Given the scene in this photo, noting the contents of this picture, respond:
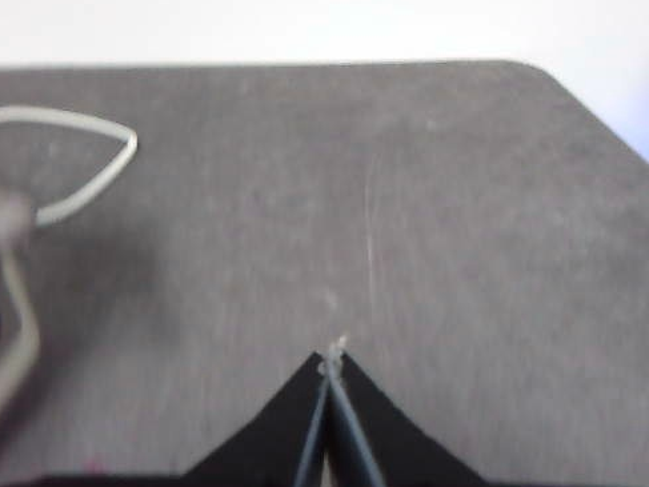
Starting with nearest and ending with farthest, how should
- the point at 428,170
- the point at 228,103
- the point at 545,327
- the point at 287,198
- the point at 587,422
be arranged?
the point at 587,422
the point at 545,327
the point at 287,198
the point at 428,170
the point at 228,103

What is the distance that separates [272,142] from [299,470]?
51.1cm

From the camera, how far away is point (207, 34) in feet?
2.28

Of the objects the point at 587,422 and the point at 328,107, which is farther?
the point at 328,107

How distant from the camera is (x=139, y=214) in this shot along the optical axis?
18.55 inches

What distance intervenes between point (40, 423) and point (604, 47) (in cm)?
76.2

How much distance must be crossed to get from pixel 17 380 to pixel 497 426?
254mm

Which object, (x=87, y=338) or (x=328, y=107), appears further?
(x=328, y=107)

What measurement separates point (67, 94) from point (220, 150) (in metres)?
0.20

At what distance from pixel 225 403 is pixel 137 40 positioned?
1.642 feet

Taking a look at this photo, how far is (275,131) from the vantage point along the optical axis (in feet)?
1.94

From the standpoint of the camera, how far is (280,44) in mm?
715

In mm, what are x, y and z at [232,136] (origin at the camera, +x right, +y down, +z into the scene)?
(-88, -102, 578)

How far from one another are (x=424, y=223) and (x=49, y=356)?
283mm

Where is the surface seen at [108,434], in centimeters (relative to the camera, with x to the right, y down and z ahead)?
(-11.2, 9.9, 31.5)

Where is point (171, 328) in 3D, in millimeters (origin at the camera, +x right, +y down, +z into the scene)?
(-95, 53, 376)

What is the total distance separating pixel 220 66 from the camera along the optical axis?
71.3 cm

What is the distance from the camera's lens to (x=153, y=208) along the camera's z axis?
479 millimetres

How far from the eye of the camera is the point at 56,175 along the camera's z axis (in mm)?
508

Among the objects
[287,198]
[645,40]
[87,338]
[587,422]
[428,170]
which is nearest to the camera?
[587,422]

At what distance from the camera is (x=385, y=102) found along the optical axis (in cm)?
66.0

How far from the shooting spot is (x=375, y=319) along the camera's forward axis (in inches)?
15.41
